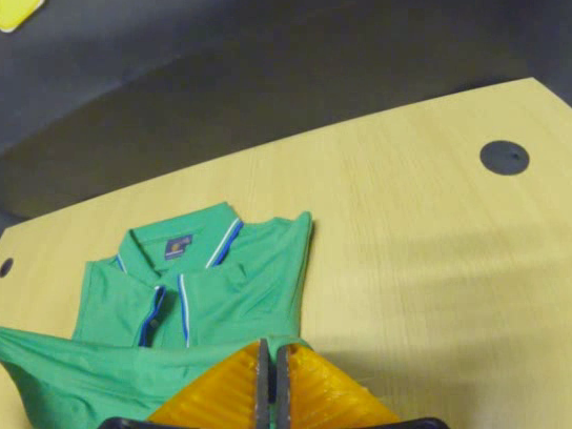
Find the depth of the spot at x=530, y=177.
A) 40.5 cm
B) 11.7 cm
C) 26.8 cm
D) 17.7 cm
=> C
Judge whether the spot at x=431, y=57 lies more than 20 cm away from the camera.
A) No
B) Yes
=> B
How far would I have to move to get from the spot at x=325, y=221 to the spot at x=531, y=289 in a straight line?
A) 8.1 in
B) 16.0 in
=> A
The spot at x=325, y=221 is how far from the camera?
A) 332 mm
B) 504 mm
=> A
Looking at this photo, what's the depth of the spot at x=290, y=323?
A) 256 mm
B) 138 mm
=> A
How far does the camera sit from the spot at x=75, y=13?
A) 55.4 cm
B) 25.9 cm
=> B
